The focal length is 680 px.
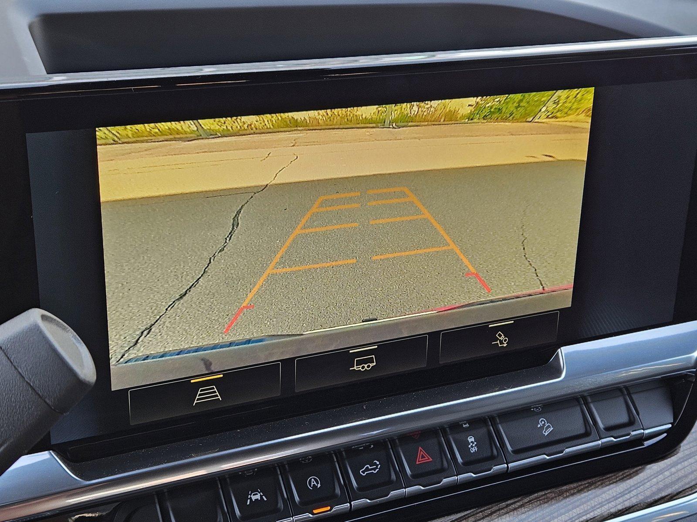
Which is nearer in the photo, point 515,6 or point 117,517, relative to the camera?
point 117,517

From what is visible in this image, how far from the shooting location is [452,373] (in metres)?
0.48

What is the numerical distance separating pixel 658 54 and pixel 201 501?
423 mm

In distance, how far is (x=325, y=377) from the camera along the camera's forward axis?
0.44 metres

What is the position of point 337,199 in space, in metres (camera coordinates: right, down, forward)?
(-0.01, -0.04, 0.40)

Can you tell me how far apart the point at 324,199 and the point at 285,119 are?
0.05 metres

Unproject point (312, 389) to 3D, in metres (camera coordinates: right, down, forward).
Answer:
(-0.02, 0.08, 0.44)

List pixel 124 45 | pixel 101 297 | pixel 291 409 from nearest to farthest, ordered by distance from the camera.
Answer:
pixel 101 297 → pixel 291 409 → pixel 124 45

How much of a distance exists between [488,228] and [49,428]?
0.93ft

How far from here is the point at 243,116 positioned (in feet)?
1.21

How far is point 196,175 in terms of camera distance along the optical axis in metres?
0.37

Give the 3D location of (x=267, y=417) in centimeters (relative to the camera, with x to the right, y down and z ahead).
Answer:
(-5, 10, 44)

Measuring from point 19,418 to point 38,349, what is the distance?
0.04 metres

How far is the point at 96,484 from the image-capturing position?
1.32 feet

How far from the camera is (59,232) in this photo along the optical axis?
1.16 ft

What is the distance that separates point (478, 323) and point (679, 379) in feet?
0.71

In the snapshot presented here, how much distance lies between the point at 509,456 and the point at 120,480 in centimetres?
27

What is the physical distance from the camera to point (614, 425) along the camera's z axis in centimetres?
54

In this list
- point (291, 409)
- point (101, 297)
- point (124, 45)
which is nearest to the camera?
point (101, 297)

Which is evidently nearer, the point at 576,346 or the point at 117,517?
the point at 117,517

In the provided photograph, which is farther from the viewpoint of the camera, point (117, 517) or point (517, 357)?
point (517, 357)

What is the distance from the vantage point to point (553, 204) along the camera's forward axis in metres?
0.46

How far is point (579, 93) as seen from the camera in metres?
0.44
